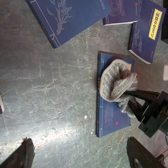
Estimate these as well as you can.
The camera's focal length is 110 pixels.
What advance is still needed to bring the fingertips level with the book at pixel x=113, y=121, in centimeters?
14.8 cm.
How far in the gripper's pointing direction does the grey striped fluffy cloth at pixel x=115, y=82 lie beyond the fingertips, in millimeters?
160 mm.
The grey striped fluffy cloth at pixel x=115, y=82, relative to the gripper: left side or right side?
Right.
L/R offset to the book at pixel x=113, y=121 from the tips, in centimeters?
Right 8.6 cm.
